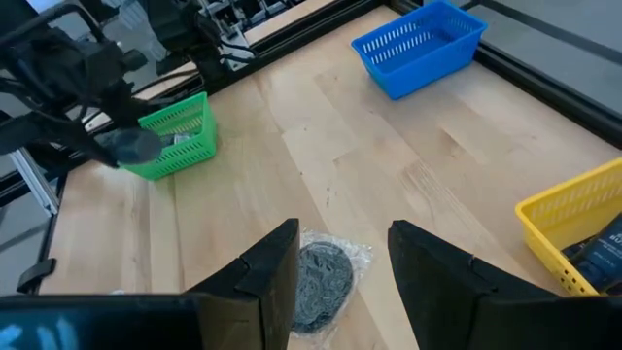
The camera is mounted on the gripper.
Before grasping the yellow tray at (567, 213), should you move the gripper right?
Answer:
Yes.
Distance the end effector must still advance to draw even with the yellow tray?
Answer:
0.158 metres.
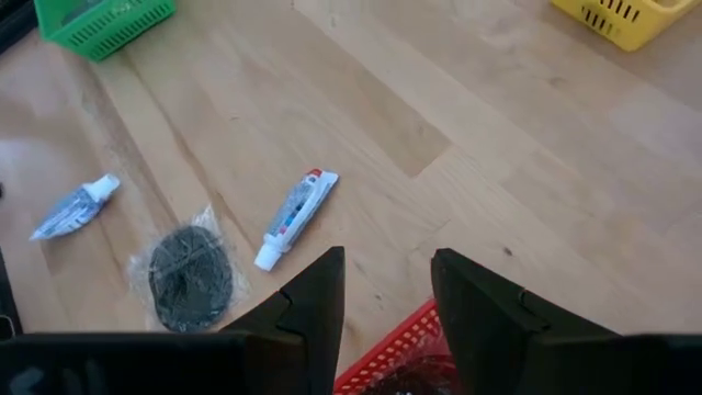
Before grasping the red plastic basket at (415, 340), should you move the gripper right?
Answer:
Yes.
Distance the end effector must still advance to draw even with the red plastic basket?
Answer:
0.090 metres.
